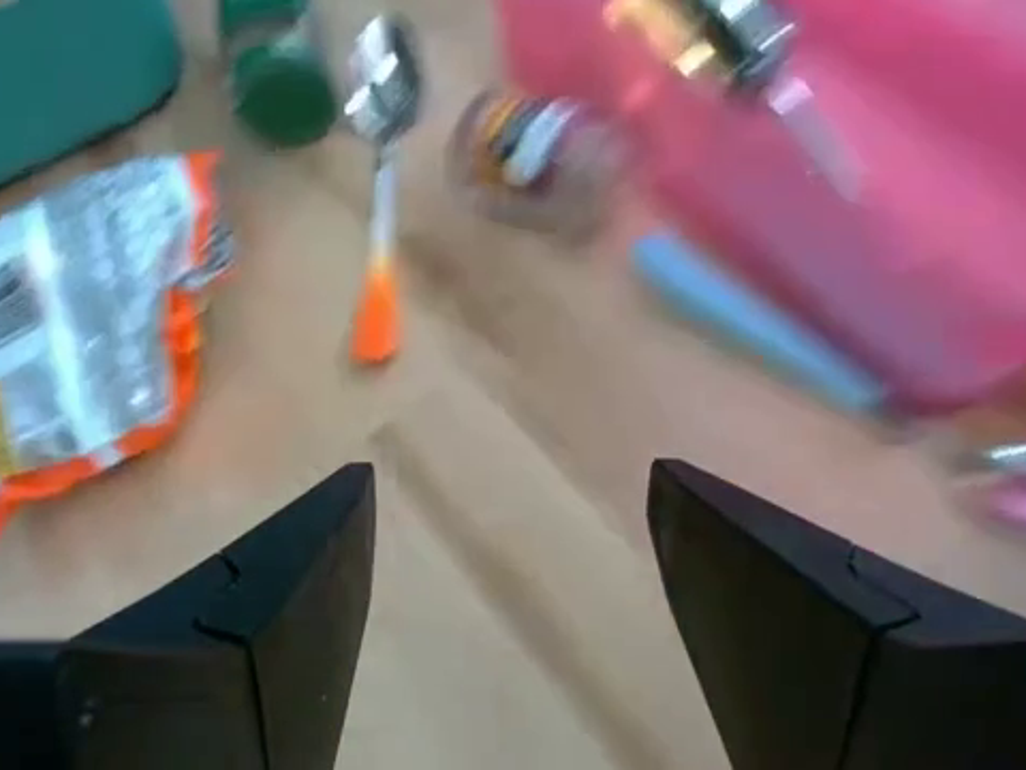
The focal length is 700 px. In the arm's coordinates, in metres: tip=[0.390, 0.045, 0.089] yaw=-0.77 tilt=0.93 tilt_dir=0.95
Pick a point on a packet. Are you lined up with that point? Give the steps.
Packet: at (69, 353)
Where the gripper would land if lowered vertically: (568, 632)
Gap right in the image ≈ -0.151 m
Gap up in the image ≈ 0.082 m
Image right, in the arm's axes = (cos(yaw), sin(yaw)) = (cos(-0.77), sin(-0.77)) = (0.718, -0.696)
Image up, in the arm's axes = (-sin(yaw), cos(yaw)) = (0.696, 0.718)
Move = gap right × image right + gap up × image up = -0.151 × (0.718, -0.696) + 0.082 × (0.696, 0.718) = (-0.051, 0.164) m
New position = tip + move = (0.390, 0.045) + (-0.051, 0.164) = (0.339, 0.209) m
Length of the move = √((-0.051)² + 0.164²) = 0.172 m
Lined up (within 0.02 m)? 0.172 ≥ 0.02, so no
